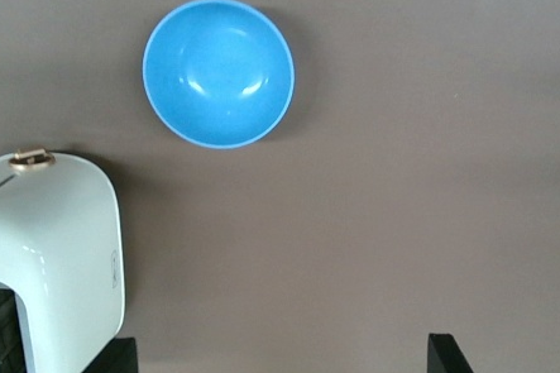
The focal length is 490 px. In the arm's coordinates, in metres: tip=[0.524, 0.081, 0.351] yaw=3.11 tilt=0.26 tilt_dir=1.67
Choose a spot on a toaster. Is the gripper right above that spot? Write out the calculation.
Toaster: at (22, 235)
Going straight down, the gripper lands at: (292, 100)
Error right in the image: about -0.210 m
Error up in the image: about -0.065 m
Image right, in the arm's axes = (cos(yaw), sin(yaw)) = (cos(3.11), sin(3.11)) = (-1.000, 0.032)
Image up, in the arm's axes = (-sin(yaw), cos(yaw)) = (-0.032, -1.000)
Move = error right * image right + error up * image up = -0.210 * (-1.000, 0.032) + (-0.065) * (-0.032, -1.000) = (0.212, 0.058) m
Goal = tip + move = (0.524, 0.081) + (0.212, 0.058) = (0.736, 0.139) m
Length of the move = sqrt(0.212^2 + 0.058^2) = 0.220 m
Lined up (within 0.02 m)? 0.220 >= 0.02, so no
